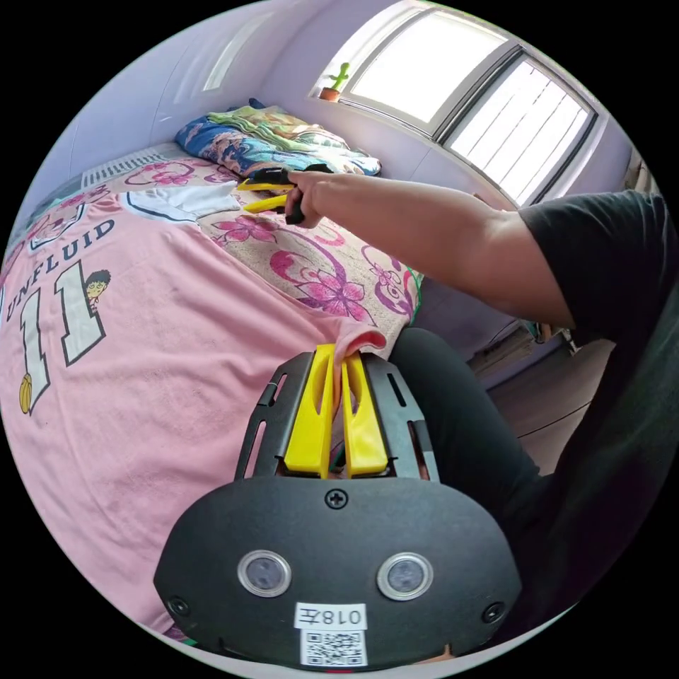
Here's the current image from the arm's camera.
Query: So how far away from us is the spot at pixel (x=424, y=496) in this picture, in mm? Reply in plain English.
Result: The spot at pixel (x=424, y=496) appears at a camera distance of 44 millimeters.
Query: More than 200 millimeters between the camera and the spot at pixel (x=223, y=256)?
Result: Yes
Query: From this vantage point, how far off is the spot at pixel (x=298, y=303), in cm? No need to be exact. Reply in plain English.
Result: The range from the camera to the spot at pixel (x=298, y=303) is 31 centimeters.
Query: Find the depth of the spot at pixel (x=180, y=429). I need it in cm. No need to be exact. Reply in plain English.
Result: The estimated depth of the spot at pixel (x=180, y=429) from the camera is 15 centimeters.
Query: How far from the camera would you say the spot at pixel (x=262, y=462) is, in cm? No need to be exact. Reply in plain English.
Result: Seen from the camera, the spot at pixel (x=262, y=462) lies at a depth of 6 centimeters.
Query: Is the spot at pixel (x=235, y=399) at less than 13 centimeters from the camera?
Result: No
